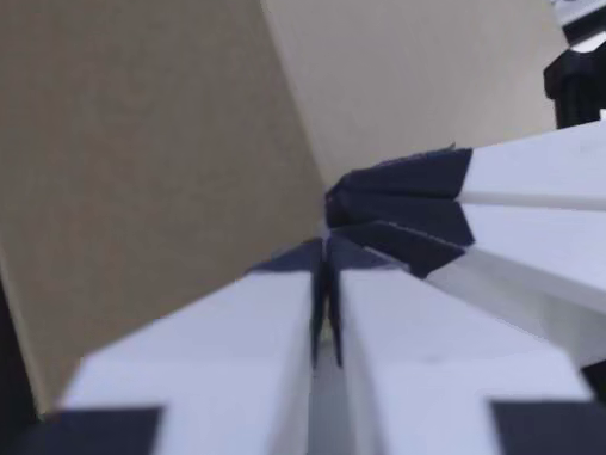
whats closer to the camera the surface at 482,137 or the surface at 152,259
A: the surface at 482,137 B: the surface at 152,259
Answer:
B
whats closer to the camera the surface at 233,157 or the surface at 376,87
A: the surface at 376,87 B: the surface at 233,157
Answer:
B
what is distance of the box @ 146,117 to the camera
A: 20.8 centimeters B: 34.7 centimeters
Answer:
A
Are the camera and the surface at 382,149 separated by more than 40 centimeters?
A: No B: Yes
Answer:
A
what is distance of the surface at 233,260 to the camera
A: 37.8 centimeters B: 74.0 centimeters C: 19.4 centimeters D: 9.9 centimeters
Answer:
C
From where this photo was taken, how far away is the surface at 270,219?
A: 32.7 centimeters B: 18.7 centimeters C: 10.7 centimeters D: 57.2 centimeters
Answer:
B
